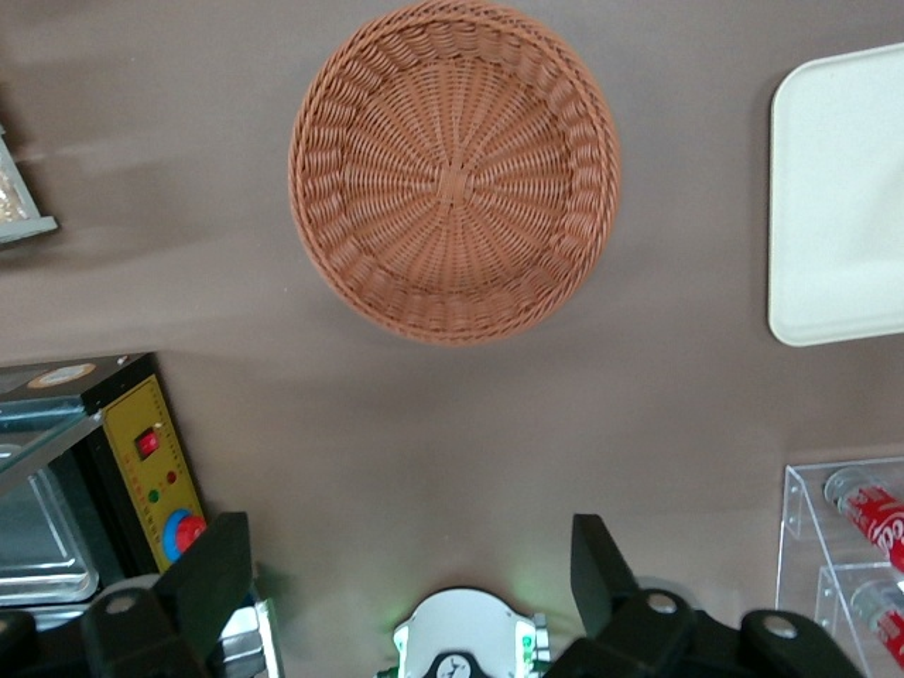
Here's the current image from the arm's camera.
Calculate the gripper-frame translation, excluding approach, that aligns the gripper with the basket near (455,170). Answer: right: 0.6 inches, up: 6.2 inches
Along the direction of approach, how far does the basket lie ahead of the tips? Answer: 15.2 inches
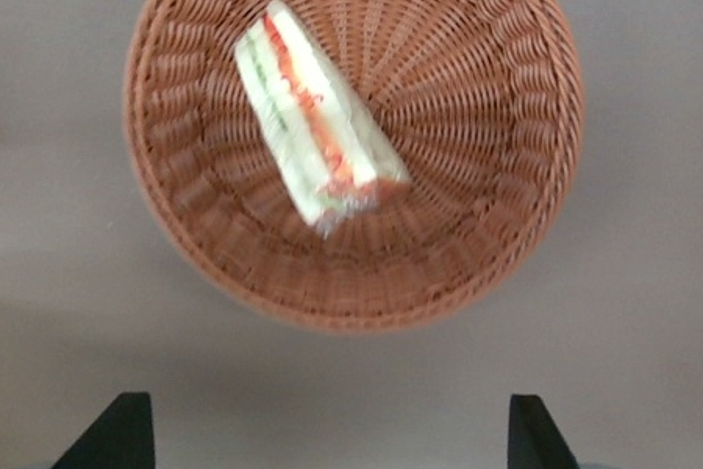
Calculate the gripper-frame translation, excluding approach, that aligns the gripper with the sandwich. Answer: left: 0.9 inches, up: 2.9 inches
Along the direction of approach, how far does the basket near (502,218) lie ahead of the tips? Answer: 10.5 inches
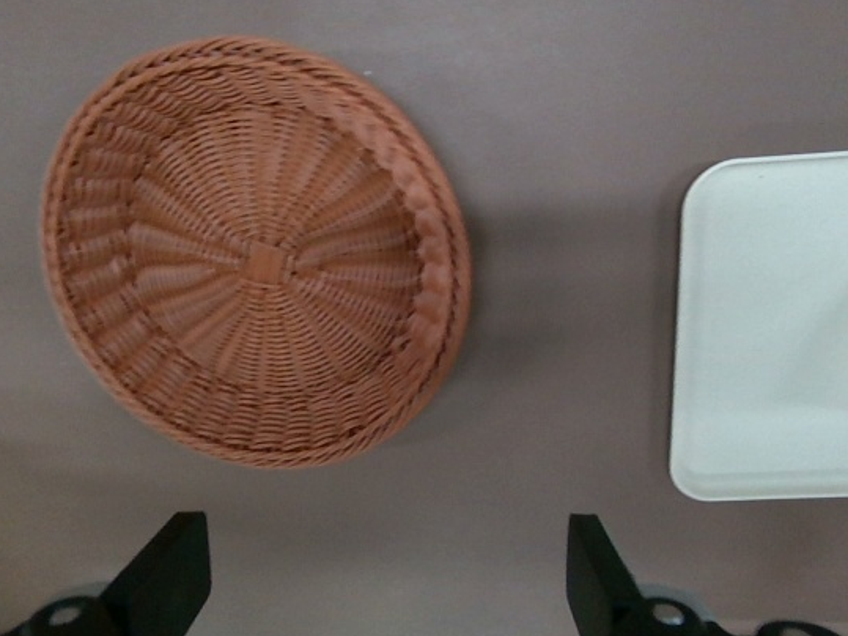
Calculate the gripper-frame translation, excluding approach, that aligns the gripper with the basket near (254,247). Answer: left: 4.7 inches, up: 2.4 inches
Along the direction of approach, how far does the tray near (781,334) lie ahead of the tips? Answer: 11.2 inches
